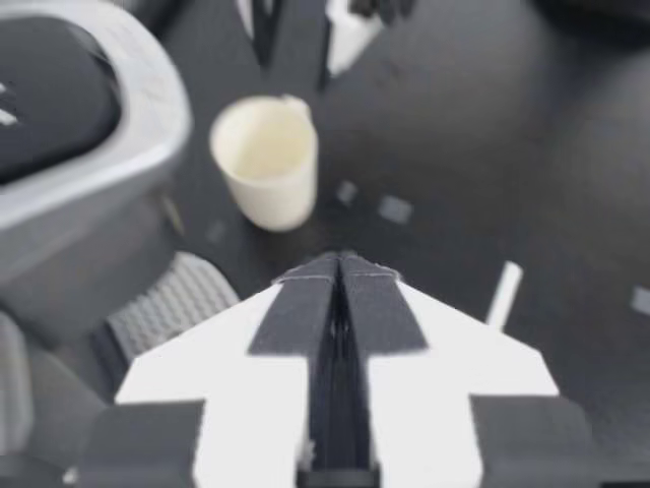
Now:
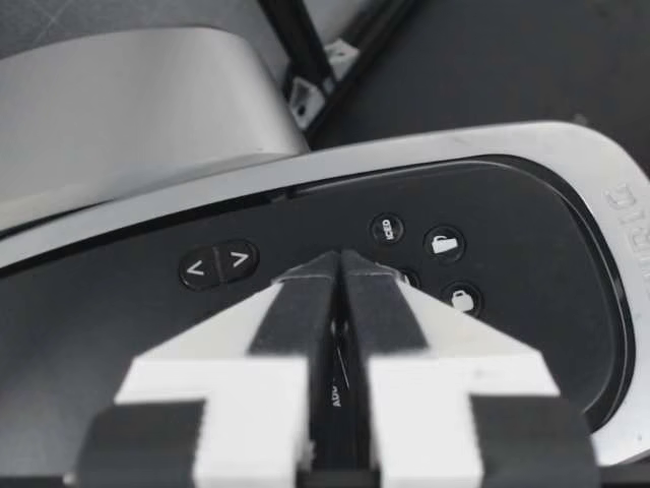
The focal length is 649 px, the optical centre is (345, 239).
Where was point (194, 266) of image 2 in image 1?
out of view
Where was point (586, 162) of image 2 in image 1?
[98, 18]
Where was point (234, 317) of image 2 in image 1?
on the gripper
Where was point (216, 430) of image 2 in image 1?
on the gripper
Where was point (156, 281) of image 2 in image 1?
out of view
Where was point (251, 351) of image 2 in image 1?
on the gripper
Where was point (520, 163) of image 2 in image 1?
[48, 19]
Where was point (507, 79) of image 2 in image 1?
[198, 136]
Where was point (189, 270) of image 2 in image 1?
out of view
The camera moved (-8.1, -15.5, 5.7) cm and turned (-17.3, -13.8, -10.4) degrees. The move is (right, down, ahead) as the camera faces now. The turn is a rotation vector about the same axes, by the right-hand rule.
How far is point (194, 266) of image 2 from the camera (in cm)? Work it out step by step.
Same point in image 1: out of view, so can't triangulate
Estimated depth: about 16.9 cm
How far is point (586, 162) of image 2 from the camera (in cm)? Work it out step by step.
Same point in image 1: (98, 18)
Lens distortion: small
With the camera's turn undone = (98, 18) rotated by (17.3, 13.8, 10.4) degrees = (305, -246)
Shift in y = -246 - 162 = -408 px
Pixels from centre = -246 - 239 = -485 px
Depth = (focal length * move down - pixels from centre * move ahead) / shift = (649 * (-15.5) - (-485) * 5.7) / (-408) = (-10059.5 - (-2764.5)) / (-408) = -7295 / (-408) = 17.9 cm
